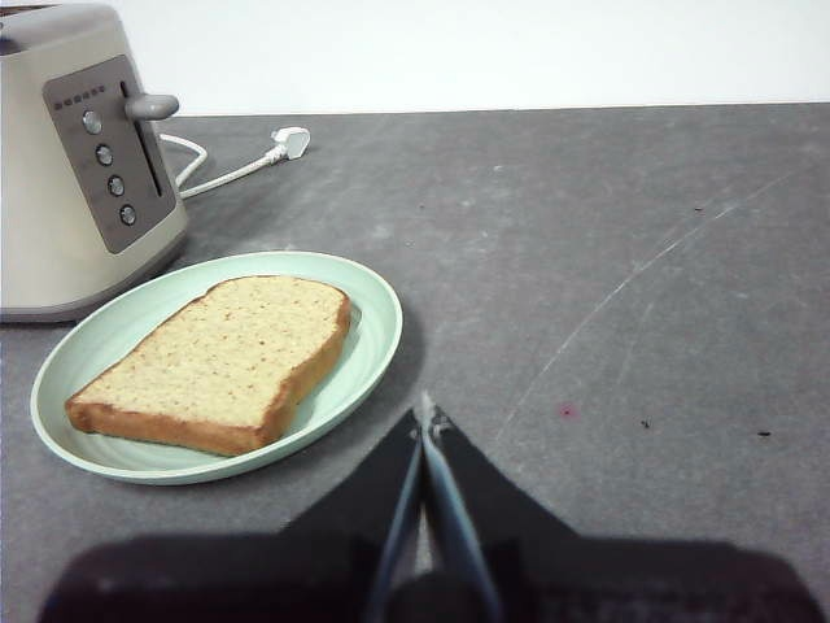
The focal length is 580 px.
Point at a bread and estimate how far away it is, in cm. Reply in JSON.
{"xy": [217, 379], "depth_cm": 30.3}
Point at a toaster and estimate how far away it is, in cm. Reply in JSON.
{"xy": [94, 223], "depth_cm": 36.7}
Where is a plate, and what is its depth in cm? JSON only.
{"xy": [119, 325], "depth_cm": 36.1}
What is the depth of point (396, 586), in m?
0.093
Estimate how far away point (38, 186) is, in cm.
33.7
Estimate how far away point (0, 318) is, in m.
0.391
